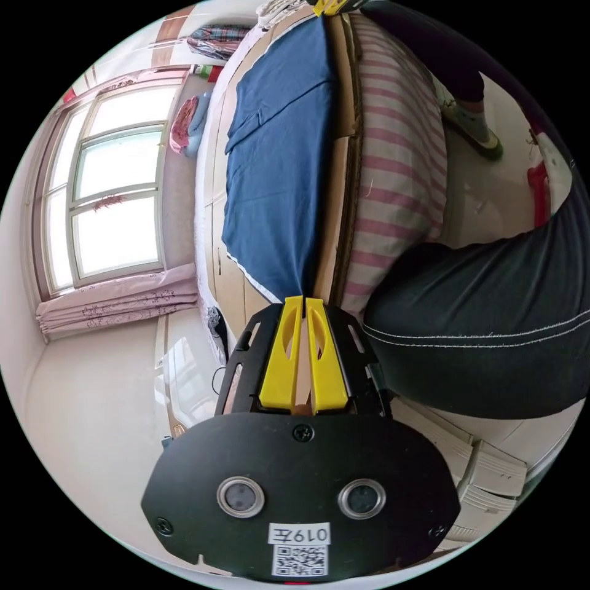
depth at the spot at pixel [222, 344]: 1.30 meters.
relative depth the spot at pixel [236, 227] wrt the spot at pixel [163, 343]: -1.57 meters.
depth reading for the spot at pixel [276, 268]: 0.35 meters.
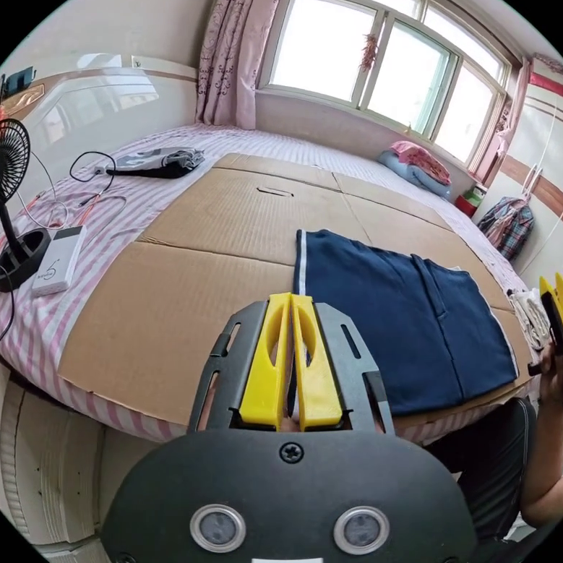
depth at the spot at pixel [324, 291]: 0.46 meters.
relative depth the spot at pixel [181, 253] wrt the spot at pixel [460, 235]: -0.74 meters.
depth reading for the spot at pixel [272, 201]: 0.81 meters.
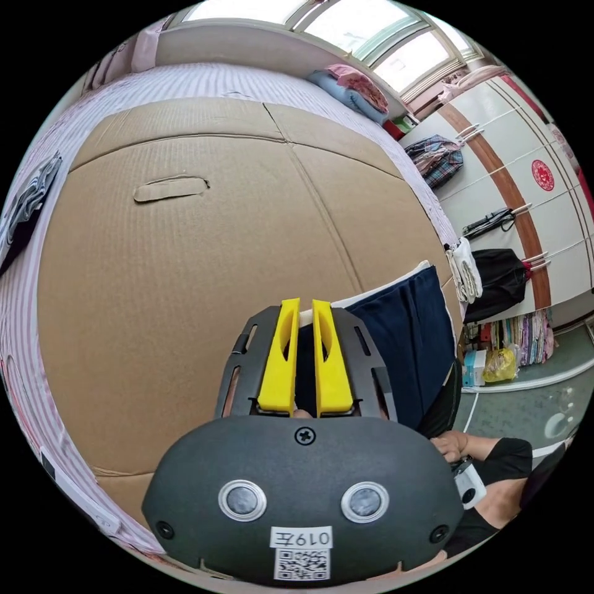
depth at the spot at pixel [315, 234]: 0.40 meters.
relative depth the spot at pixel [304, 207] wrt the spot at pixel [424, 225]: -0.44 meters.
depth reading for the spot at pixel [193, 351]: 0.23 meters.
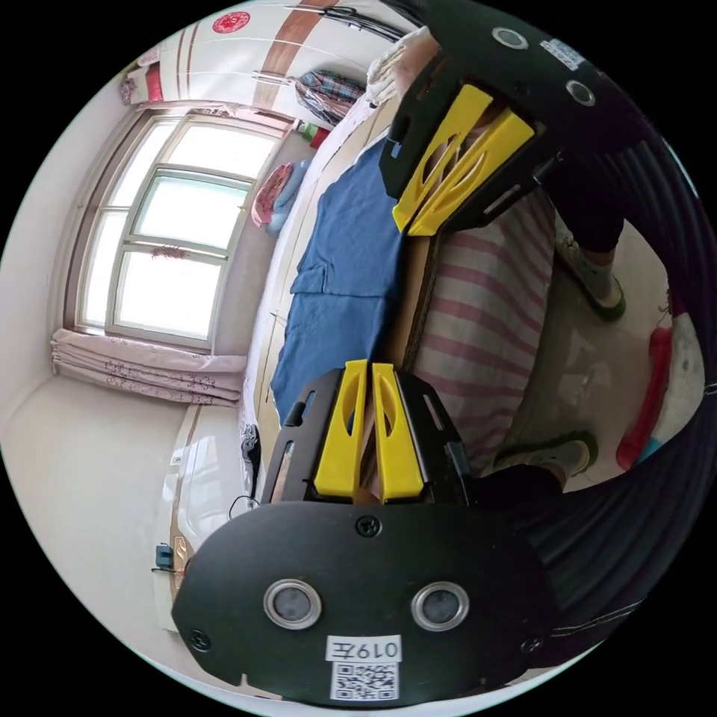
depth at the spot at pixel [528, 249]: 0.30 meters.
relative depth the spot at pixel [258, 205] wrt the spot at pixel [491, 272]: 1.78 meters.
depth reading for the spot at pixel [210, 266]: 2.79 meters.
